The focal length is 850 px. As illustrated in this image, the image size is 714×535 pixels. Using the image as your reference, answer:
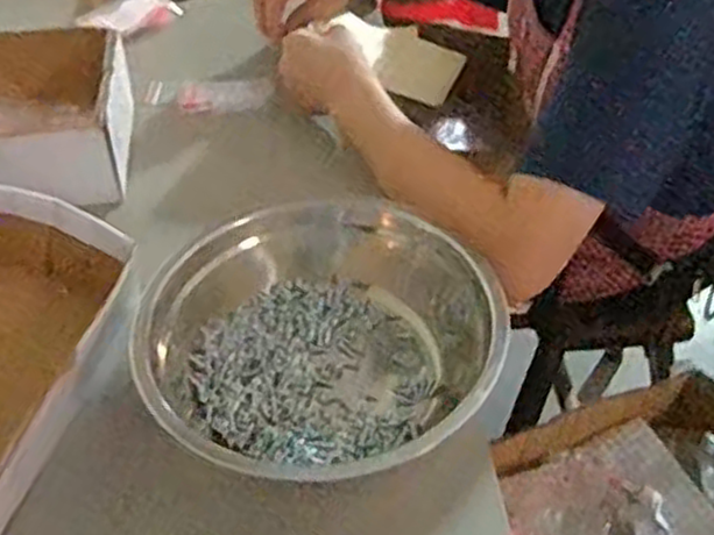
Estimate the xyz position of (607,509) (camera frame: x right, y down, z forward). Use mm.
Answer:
(299, 290, 999)

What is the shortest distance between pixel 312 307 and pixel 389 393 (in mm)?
99

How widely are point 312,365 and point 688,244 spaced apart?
57.8 cm

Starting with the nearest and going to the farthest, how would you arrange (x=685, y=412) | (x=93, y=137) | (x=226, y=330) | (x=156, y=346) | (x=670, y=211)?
(x=156, y=346) < (x=226, y=330) < (x=93, y=137) < (x=670, y=211) < (x=685, y=412)

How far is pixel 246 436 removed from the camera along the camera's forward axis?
1.928ft

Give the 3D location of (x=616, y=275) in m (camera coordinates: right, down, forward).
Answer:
(0.321, 0.009, 1.035)

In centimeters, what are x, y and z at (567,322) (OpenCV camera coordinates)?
(27.1, 7.1, 107.7)

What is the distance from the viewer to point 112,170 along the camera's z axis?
2.592ft

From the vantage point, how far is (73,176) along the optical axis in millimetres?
789

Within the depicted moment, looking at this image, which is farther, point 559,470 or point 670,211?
point 559,470

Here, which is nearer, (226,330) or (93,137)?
(226,330)

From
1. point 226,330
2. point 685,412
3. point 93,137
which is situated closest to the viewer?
point 226,330

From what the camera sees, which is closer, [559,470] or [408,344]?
[408,344]

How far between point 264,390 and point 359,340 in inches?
3.36

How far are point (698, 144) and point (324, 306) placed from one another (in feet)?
1.564

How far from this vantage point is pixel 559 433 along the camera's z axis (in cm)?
111.1

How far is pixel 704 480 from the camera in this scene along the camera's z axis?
102.7cm

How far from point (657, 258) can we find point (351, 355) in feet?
1.745

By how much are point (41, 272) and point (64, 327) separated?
48 millimetres

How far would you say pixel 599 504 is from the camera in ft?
3.294

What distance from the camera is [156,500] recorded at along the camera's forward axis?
22.00 inches

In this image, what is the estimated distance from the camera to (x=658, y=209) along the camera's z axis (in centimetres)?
96.3

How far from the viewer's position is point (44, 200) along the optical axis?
0.703 meters
